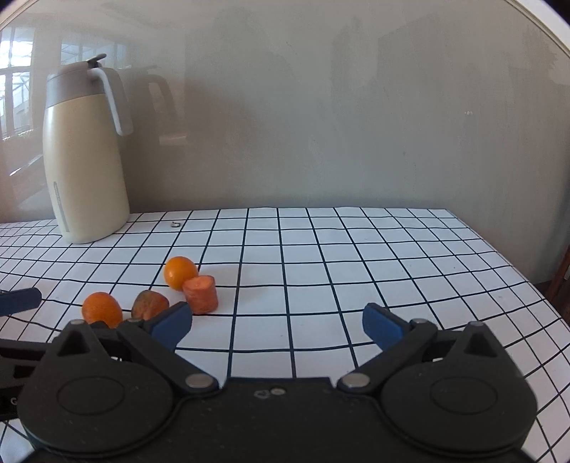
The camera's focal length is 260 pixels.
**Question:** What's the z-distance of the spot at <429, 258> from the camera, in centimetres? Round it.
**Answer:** Around 31 cm

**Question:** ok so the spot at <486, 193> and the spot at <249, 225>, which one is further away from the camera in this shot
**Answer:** The spot at <486, 193>

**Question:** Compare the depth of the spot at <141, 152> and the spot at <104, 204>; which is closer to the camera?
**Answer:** The spot at <104, 204>

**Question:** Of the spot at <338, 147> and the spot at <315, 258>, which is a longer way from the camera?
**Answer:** The spot at <338, 147>

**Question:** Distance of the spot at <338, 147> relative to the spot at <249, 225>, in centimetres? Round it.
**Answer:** Around 20 cm

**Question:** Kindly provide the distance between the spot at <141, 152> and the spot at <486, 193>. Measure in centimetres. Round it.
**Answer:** Around 72 cm

